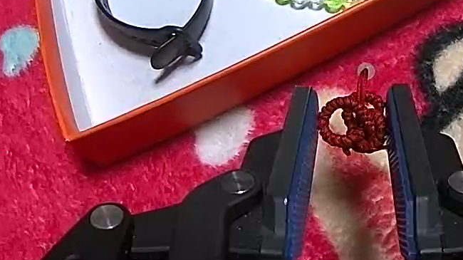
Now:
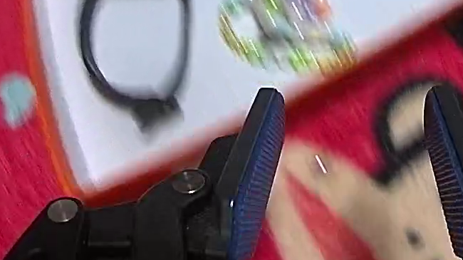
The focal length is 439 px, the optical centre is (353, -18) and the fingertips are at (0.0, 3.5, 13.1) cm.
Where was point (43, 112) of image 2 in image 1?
[46, 59]
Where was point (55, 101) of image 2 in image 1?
[60, 46]
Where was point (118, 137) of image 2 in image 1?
[128, 81]
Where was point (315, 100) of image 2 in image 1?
[350, 43]
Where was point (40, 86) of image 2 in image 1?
[45, 32]
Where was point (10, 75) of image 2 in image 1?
[12, 24]
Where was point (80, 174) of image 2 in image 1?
[81, 121]
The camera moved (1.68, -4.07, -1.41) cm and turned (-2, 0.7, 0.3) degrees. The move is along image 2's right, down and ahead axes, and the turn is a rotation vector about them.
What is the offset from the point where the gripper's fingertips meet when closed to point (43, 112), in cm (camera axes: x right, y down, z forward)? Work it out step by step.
Match in image 1: (46, 59)
Lens distortion: too large to triangulate
Depth: about 17.1 cm
Right of the camera: about -15.4 cm
Down from the camera: about 6.5 cm
Offset = (right, down, depth) - fingertips = (-15.4, 6.5, 17.1) - (0.0, 3.5, 13.1) = (-15.4, 3.0, 4.0) cm
Between the fingers? no
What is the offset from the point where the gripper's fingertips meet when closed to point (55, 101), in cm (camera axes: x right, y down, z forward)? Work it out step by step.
Match in image 1: (60, 46)
Lens distortion: too large to triangulate
Depth: about 19.4 cm
Right of the camera: about -16.4 cm
Down from the camera: about 6.6 cm
Offset = (right, down, depth) - fingertips = (-16.4, 6.6, 19.4) - (0.0, 3.5, 13.1) = (-16.4, 3.1, 6.3) cm
Between the fingers? no
